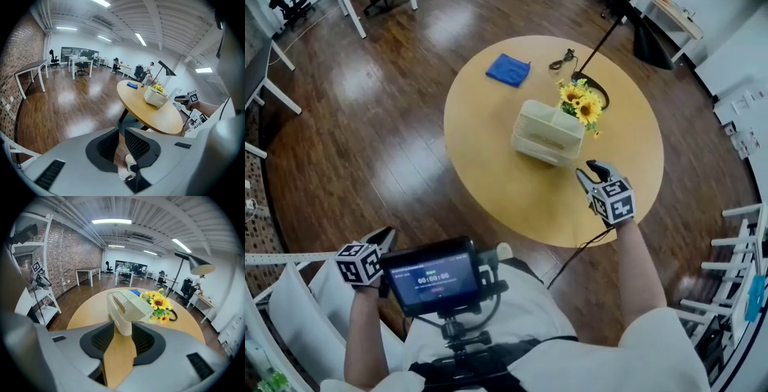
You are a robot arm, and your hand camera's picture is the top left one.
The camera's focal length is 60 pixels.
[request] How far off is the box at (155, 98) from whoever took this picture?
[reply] 44.2 centimetres
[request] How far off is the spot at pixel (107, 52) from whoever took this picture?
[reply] 445.2 centimetres
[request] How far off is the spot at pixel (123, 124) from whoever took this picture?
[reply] 105.8 centimetres
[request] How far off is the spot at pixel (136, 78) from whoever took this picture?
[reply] 358.0 centimetres
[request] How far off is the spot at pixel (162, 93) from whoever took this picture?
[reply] 51.5 centimetres
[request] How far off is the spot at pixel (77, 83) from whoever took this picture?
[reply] 154.3 centimetres
